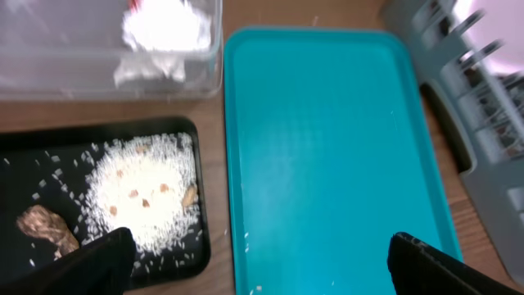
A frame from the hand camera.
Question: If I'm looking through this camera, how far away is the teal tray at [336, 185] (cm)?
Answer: 36.9 cm

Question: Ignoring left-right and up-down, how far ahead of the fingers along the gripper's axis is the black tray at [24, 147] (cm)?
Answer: 21.2 cm

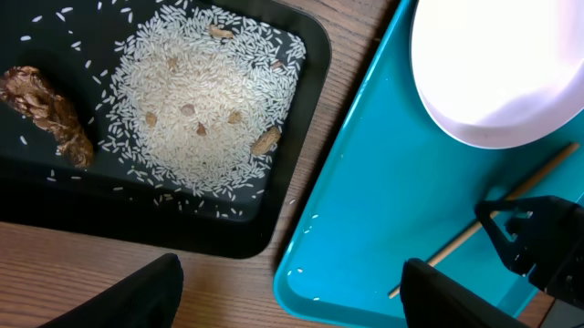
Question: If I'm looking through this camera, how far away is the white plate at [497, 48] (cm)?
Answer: 24.2 cm

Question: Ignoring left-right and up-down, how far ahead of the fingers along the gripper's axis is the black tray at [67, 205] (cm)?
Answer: 12.4 cm

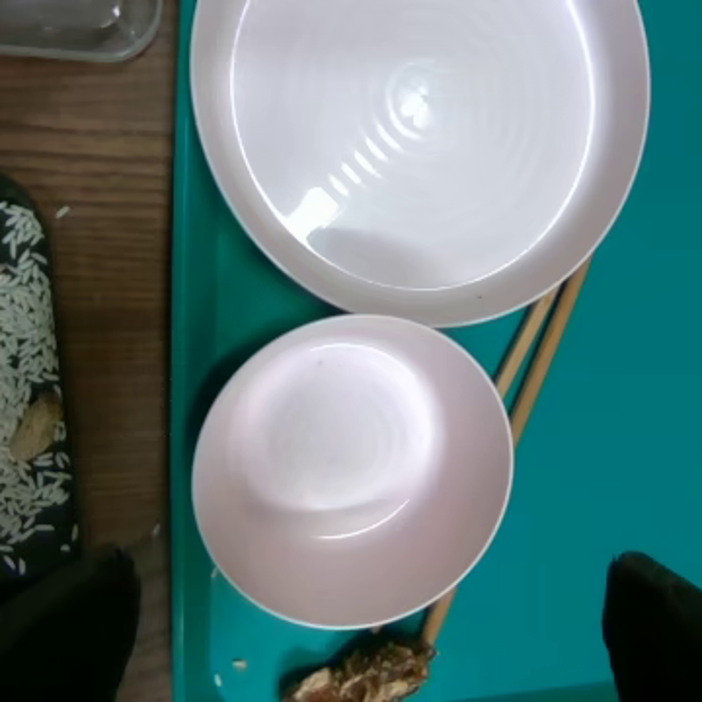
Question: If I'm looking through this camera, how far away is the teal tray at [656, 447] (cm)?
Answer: 31.7 cm

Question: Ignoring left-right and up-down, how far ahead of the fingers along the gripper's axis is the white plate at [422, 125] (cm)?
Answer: 20.4 cm

